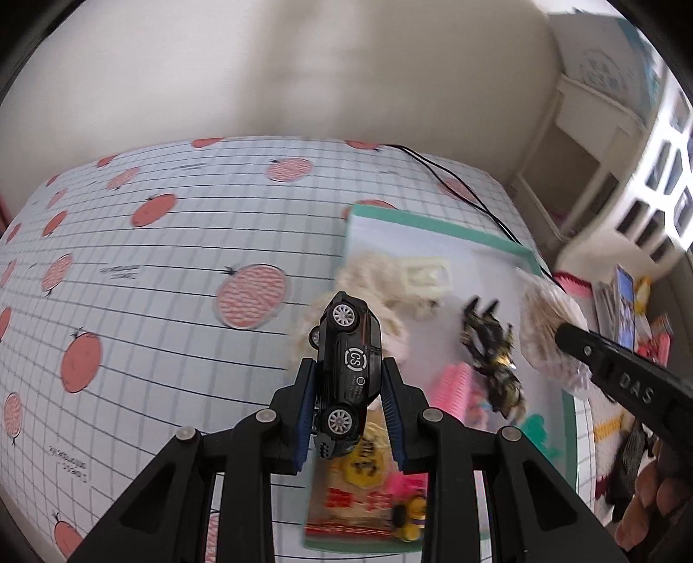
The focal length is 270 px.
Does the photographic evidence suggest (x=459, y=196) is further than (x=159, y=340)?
Yes

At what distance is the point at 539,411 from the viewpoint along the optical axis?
0.189 m

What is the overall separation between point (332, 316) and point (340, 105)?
47.7 cm

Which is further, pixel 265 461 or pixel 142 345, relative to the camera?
pixel 142 345

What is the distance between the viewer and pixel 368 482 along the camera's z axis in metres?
0.132

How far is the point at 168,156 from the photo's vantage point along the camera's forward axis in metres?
0.357

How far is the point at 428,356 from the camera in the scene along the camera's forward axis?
0.692 ft

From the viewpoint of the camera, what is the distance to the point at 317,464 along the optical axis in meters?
0.140

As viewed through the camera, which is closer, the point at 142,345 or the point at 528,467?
the point at 528,467

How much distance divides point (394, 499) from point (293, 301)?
17.4cm

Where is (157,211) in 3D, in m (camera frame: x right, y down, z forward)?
(-0.249, -0.114, 0.275)

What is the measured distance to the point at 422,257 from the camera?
22.7 cm

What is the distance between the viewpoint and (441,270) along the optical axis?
0.227m

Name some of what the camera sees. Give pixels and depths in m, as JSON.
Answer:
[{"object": "black toy car", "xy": [347, 377], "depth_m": 0.102}, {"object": "red-yellow snack packet", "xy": [363, 493], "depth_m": 0.128}, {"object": "pink comb", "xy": [452, 385], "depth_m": 0.171}, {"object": "black-and-gold bug toy", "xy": [493, 355], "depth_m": 0.183}, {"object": "green-rimmed white tray", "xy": [437, 223], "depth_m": 0.271}]

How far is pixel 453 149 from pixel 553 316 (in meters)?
0.453

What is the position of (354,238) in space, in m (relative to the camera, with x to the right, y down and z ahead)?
(0.009, -0.062, 0.271)

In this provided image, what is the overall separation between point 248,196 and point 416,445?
0.322 meters

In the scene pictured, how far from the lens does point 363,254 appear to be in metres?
0.198
